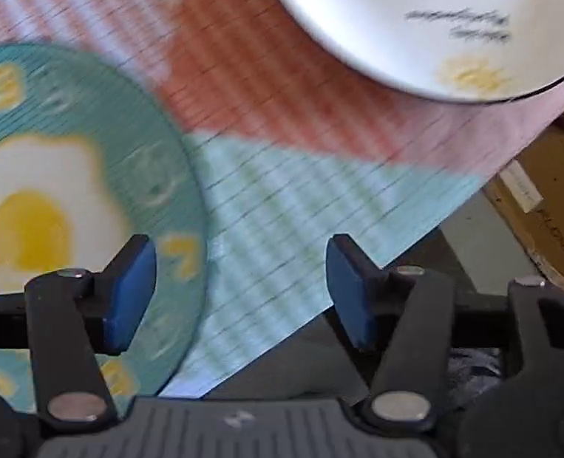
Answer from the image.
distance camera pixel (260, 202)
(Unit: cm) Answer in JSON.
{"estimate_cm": 27.6}
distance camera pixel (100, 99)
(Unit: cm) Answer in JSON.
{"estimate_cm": 25.8}
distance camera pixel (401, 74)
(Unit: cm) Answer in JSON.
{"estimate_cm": 25.4}
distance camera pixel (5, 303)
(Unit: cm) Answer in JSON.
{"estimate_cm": 9.5}
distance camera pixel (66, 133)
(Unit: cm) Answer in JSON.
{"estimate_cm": 27.0}
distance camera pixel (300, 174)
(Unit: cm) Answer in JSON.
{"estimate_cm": 27.7}
